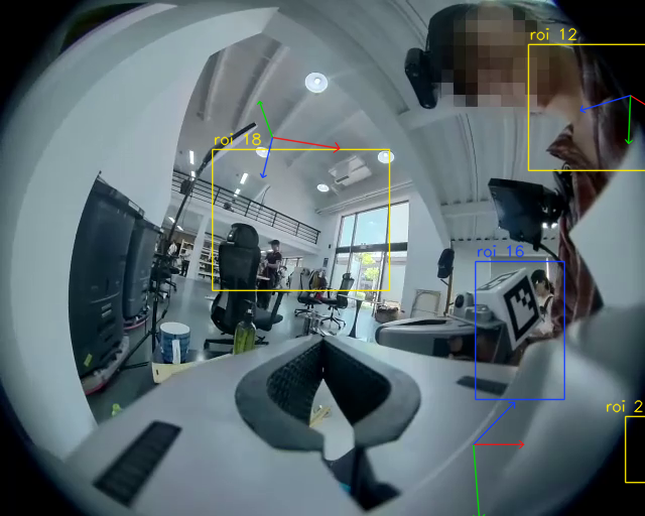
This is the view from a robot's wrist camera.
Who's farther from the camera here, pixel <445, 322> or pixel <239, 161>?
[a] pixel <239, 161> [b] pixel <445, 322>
a
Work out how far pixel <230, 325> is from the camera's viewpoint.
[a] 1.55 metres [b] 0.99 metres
b
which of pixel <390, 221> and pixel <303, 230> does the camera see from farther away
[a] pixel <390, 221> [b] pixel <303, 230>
b
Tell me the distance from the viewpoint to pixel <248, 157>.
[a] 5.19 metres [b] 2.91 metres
a
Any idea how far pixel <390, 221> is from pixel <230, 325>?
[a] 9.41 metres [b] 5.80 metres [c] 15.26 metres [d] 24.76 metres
b
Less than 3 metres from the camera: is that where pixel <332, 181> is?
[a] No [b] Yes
a
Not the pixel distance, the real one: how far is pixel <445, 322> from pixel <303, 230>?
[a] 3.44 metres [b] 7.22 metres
b
